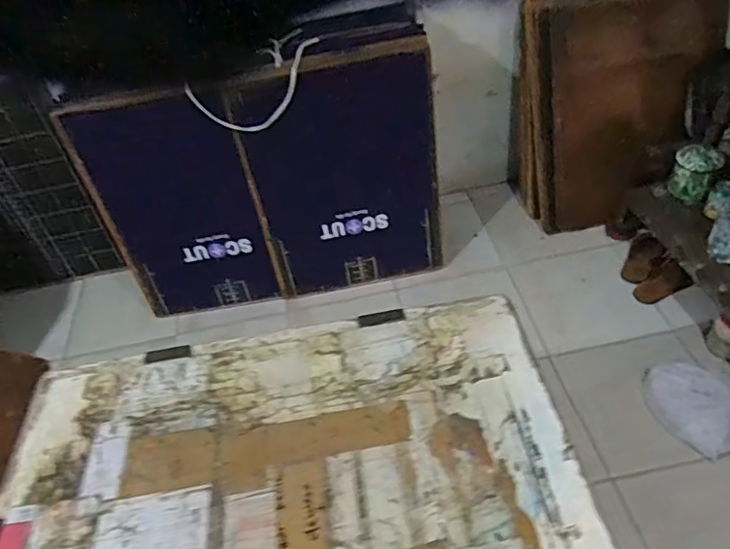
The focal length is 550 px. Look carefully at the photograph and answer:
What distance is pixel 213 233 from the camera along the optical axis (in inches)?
75.01

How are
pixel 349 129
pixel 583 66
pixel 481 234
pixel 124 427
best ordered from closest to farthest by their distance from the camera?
1. pixel 124 427
2. pixel 349 129
3. pixel 583 66
4. pixel 481 234

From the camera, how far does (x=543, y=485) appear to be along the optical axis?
0.710 m

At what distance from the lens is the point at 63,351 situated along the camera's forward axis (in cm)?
222.2

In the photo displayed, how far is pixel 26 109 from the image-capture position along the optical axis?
6.449ft

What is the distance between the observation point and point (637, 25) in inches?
73.73

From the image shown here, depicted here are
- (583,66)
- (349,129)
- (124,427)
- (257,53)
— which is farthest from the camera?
(583,66)

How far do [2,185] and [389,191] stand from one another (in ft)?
4.777

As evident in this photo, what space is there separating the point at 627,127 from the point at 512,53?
49.9cm

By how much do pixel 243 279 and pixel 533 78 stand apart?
125.1cm

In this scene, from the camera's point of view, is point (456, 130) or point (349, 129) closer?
point (349, 129)

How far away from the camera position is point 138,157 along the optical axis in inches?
68.22

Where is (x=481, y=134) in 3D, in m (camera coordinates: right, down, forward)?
(0.496, -0.593, 2.345)

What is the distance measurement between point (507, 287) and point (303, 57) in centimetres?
104.9

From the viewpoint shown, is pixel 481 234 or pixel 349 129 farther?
pixel 481 234

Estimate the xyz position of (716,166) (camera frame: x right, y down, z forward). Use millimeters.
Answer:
(1087, -333, 1706)

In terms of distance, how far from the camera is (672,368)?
5.289 feet

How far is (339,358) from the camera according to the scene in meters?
0.897

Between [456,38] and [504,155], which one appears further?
[504,155]

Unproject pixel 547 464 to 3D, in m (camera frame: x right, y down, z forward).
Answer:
(0.240, 0.251, 0.730)

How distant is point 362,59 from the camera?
160.5 cm

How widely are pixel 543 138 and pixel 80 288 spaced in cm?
190.9

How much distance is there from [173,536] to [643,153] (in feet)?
6.518
